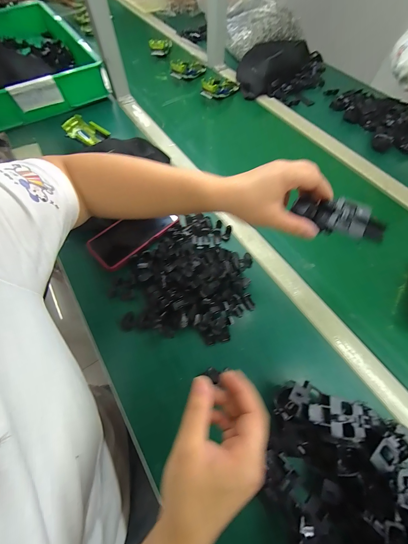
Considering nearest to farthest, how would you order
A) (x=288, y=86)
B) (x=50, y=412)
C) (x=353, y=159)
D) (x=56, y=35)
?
(x=50, y=412) < (x=353, y=159) < (x=288, y=86) < (x=56, y=35)

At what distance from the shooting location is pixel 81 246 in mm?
415

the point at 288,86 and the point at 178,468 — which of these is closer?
the point at 178,468

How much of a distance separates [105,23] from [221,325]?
0.653 m

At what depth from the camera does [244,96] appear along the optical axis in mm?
640

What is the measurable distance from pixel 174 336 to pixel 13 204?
0.823 ft

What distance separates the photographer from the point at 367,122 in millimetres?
561

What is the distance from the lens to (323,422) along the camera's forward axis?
26.2cm

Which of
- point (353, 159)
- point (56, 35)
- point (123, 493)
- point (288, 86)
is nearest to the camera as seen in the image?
point (123, 493)

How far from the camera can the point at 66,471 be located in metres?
0.217

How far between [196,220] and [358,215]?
0.261m

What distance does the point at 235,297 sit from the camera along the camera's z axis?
1.103 feet

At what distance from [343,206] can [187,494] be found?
30.9 centimetres

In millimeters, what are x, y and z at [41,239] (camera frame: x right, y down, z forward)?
(-172, -34, 235)

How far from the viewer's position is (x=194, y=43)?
788 mm

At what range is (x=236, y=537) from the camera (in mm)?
252

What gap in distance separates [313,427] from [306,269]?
0.235 meters

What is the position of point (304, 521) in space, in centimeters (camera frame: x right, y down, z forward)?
(10.1, 25.3, 22.2)

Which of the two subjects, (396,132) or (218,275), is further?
(396,132)

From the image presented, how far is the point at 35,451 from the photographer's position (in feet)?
0.636

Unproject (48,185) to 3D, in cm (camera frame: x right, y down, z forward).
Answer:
(-17.2, -9.5, 24.6)

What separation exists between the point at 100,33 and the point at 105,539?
91.3 centimetres

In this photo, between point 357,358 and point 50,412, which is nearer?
point 50,412
